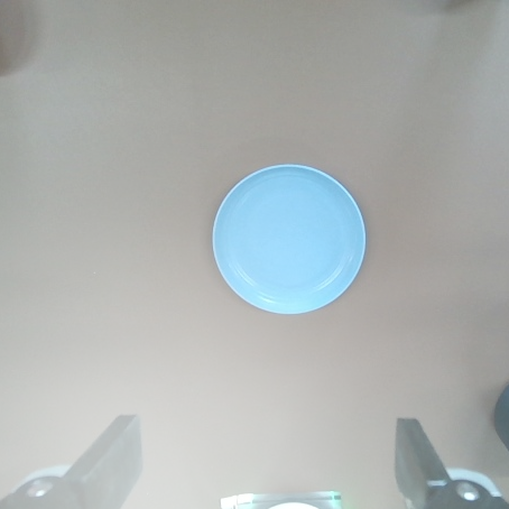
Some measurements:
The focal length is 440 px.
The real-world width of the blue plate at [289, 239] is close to 20.3 centimetres.
